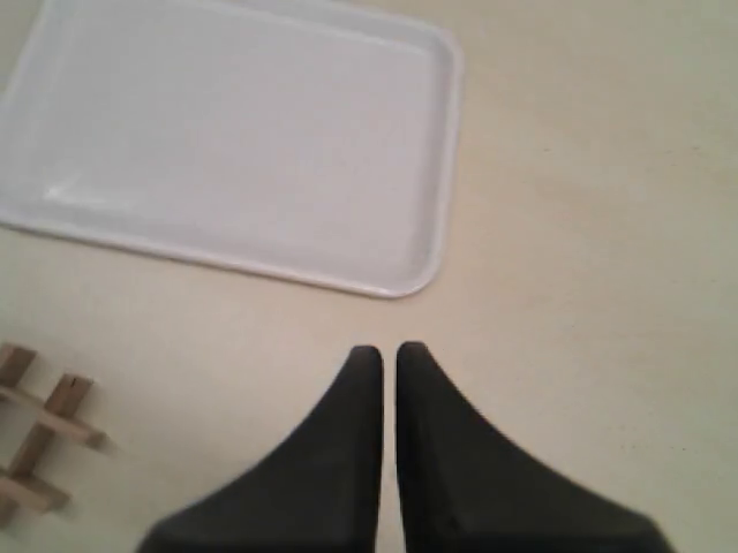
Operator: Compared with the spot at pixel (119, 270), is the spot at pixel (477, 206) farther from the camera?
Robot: Yes
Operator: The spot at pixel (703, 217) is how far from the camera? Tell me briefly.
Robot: In this image, the depth of the spot at pixel (703, 217) is roughly 14.8 inches.
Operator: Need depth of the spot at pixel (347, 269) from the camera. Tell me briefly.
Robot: The z-distance from the camera to the spot at pixel (347, 269) is 12.8 inches.
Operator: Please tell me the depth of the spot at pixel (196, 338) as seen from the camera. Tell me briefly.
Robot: The range from the camera to the spot at pixel (196, 338) is 11.9 inches.
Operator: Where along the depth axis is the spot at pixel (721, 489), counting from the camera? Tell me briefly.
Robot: The camera is separated from the spot at pixel (721, 489) by 12.7 inches.
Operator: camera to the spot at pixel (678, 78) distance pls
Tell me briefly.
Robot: The spot at pixel (678, 78) sits 16.2 inches from the camera.
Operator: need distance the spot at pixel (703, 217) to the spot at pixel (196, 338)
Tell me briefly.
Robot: Between the spot at pixel (703, 217) and the spot at pixel (196, 338), the distance is 12.9 inches.
